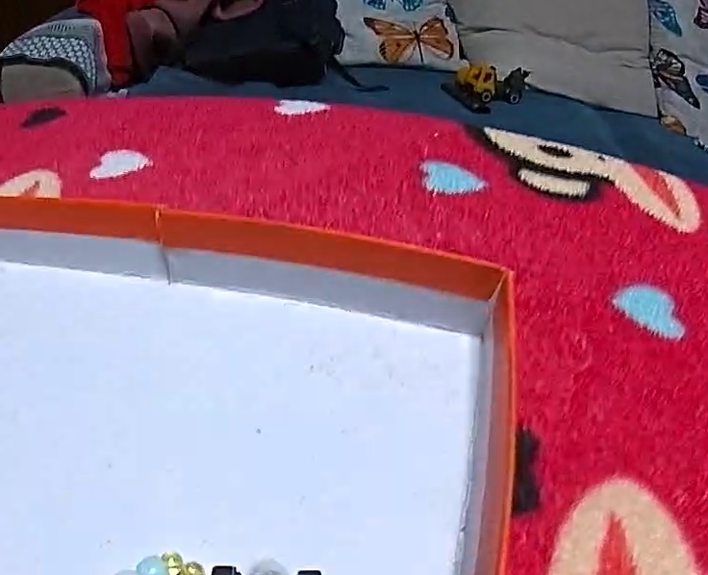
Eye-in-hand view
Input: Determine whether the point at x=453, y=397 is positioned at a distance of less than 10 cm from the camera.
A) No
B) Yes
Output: A) No
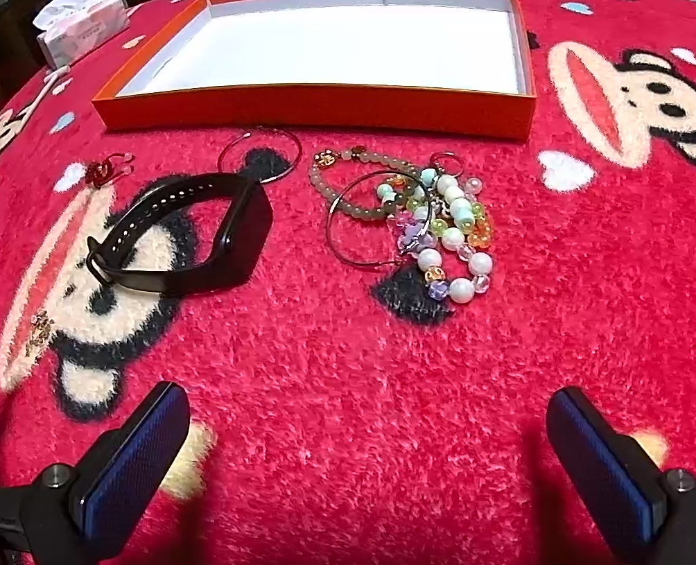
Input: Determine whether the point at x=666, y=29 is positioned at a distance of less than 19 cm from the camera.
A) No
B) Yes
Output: A) No
